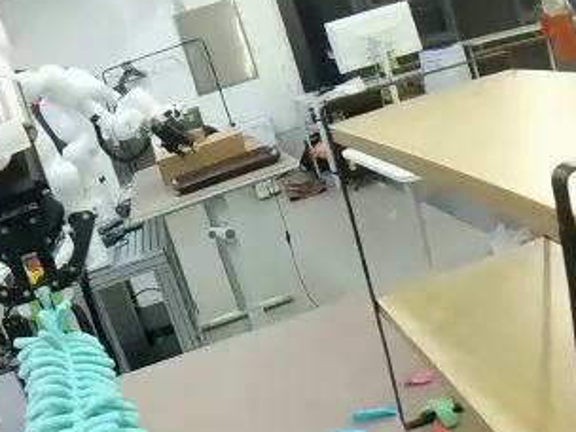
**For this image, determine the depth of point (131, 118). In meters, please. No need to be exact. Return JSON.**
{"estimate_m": 2.4}

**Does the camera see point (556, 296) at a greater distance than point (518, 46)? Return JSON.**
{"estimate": false}

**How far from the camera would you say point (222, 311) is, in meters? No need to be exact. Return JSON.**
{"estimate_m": 3.5}

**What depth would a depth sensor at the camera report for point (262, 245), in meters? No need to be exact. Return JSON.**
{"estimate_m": 4.3}

